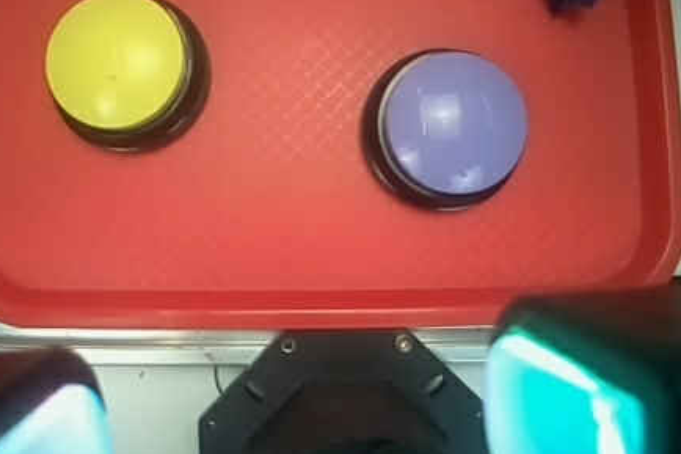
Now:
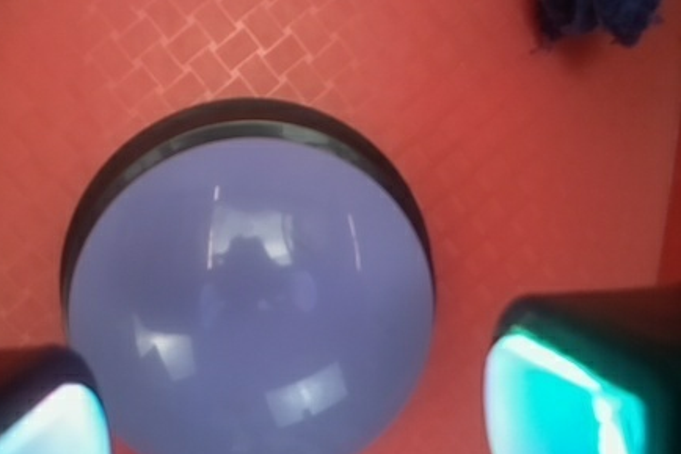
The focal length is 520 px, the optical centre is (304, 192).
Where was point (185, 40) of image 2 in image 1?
[398, 33]
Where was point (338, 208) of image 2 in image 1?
[480, 77]
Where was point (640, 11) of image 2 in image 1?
out of view
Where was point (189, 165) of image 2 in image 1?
[423, 67]
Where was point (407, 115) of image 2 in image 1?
[497, 54]
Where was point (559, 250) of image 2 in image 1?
[581, 110]
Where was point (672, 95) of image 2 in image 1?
[624, 31]
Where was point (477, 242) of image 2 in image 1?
[539, 109]
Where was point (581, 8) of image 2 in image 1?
out of view
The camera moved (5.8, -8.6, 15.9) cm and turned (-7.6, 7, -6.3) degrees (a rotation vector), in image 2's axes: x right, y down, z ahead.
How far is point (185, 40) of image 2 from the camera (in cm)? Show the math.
In image 1: (398, 33)
Lens distortion: small
Without the rotation = (398, 33) rotated by (7.6, -7, 6.3) degrees = (358, -34)
Shift in x = 358 - 185 = 173 px
Pixels from centre = 358 - 304 = 54 px
Depth = (focal length × move right - pixels from centre × move ahead) / shift = (520 × 5.8 - 54 × 15.9) / 173 = (3016 - 858.6) / 173 = 2157.4 / 173 = 12.5 cm
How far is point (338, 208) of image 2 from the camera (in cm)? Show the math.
In image 1: (480, 77)
Lens distortion: small
Without the rotation = (480, 77) rotated by (7.6, -7, 6.3) degrees = (432, 24)
Shift in y = 24 - 208 = -184 px
Pixels from centre = 24 - 192 = -168 px
Depth = (focal length × move down - pixels from centre × move ahead) / shift = (520 × (-8.6) - (-168) × 15.9) / (-184) = (-4472 - (-2671.2)) / (-184) = -1800.8 / (-184) = 9.8 cm
